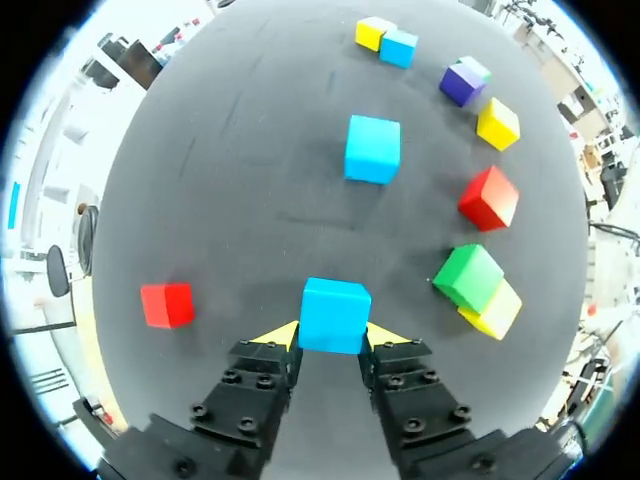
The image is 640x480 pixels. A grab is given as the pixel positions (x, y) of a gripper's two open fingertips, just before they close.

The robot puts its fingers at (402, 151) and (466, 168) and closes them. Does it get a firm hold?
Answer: No

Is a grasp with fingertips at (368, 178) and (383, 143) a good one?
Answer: No

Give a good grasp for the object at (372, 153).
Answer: [[329, 153], [407, 163]]

